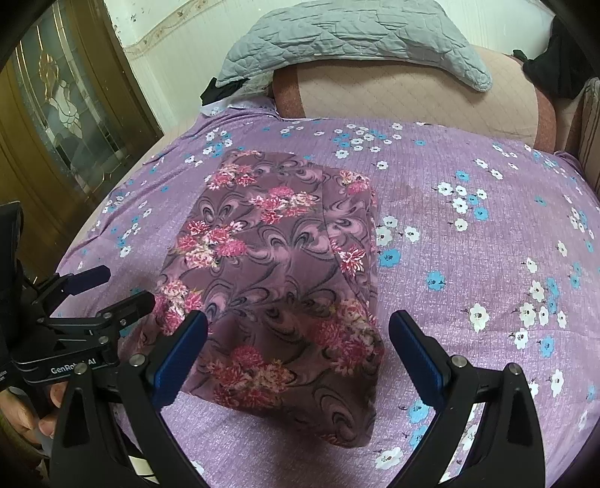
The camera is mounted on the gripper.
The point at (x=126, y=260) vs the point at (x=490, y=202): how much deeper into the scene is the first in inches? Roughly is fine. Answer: 3
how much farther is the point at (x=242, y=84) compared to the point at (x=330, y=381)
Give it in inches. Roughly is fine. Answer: 21
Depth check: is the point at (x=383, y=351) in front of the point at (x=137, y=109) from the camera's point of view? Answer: yes
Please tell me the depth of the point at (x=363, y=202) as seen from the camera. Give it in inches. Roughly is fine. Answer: 8
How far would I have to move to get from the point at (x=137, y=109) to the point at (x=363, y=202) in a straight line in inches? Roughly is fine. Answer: 51
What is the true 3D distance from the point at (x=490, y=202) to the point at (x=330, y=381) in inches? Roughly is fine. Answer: 12
